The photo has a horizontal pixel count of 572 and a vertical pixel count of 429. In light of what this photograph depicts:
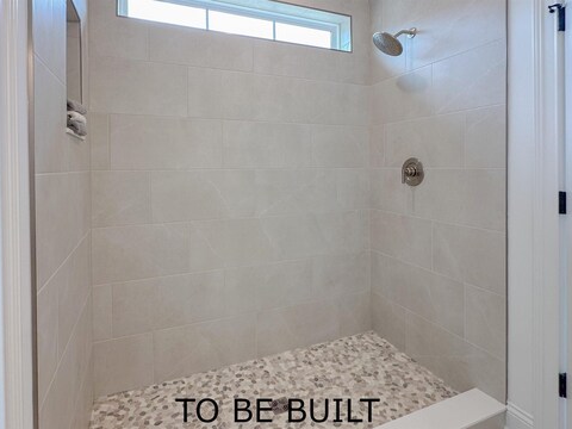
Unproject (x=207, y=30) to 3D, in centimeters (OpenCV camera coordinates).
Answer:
(-42, -99, 187)

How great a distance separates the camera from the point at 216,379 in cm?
188

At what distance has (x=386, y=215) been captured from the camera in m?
2.24

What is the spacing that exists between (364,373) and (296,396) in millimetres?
427

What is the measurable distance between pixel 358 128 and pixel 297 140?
0.46 meters

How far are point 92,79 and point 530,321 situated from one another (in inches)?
86.9

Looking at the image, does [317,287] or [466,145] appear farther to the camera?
[317,287]

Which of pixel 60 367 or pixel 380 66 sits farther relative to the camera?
pixel 380 66

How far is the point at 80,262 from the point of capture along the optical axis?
1391 millimetres

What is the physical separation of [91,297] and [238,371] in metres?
0.88

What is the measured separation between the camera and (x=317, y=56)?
2140 mm

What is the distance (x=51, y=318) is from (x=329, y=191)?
5.44 ft

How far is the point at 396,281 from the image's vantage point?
2.19 metres

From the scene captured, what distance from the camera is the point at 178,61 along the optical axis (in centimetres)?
180

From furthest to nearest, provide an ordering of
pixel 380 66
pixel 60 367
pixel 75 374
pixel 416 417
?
1. pixel 380 66
2. pixel 416 417
3. pixel 75 374
4. pixel 60 367

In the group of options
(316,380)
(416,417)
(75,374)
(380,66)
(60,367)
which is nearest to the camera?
(60,367)

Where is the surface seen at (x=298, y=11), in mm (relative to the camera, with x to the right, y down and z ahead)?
(74, -1247, 2143)

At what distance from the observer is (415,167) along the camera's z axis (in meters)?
1.99

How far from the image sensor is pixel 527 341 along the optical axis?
1.46 meters

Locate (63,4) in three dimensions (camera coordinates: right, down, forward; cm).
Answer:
(-71, -67, 109)

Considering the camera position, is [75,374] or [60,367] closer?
[60,367]

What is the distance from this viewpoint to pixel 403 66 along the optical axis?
2.05 metres

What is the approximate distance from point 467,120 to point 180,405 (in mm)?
1935
